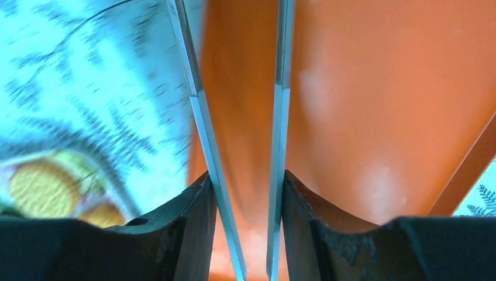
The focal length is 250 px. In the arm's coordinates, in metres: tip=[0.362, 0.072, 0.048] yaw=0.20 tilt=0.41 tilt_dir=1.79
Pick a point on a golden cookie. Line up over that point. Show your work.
Golden cookie: pixel (44, 188)
Where the gripper would land: (250, 144)
Offset right in the image ≈ -0.155 m
Offset up in the image ≈ -0.030 m
Image right, in the arm's axes = (cos(yaw), sin(yaw)) = (cos(0.20), sin(0.20)) = (0.980, 0.199)
Image up, in the arm's axes = (-sin(yaw), cos(yaw)) = (-0.199, 0.980)
Move = offset right * image right + offset up * image up = -0.155 * (0.980, 0.199) + (-0.030) * (-0.199, 0.980) = (-0.146, -0.060) m
Goal = tip + move = (0.362, 0.072) + (-0.146, -0.060) = (0.216, 0.012) m
Length of the move = sqrt((-0.146)^2 + (-0.060)^2) = 0.158 m
Lined up before the move (within 0.02 m)? 0.158 >= 0.02, so no
